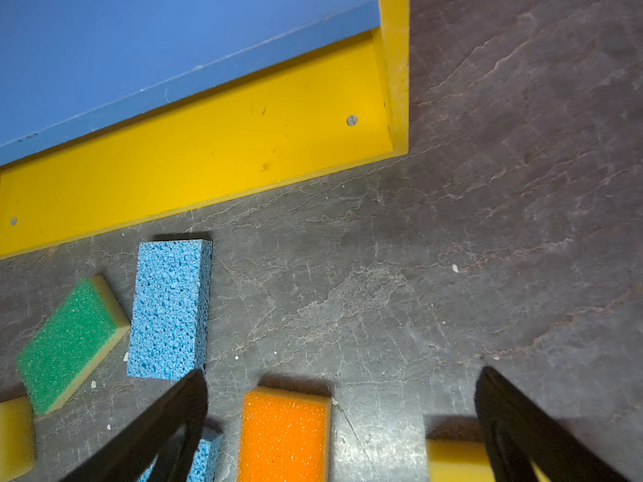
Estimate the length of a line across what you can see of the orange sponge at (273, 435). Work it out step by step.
Actual span ≈ 7.0 cm
Edge pixels: (241, 433), (329, 439)
Span in the image = √((329 - 241)² + (439 - 433)²) = 88 px
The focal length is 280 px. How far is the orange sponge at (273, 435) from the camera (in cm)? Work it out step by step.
Depth = focal length × actual span / span in the image = 280 × 7.0 / 88 = 22.3 cm
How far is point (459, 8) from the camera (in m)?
0.249
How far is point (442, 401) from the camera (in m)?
0.206
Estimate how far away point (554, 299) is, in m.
0.198
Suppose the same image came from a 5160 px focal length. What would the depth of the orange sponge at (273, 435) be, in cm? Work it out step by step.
Depth = focal length × actual span / span in the image = 5160 × 7.0 / 88 = 410.5 cm
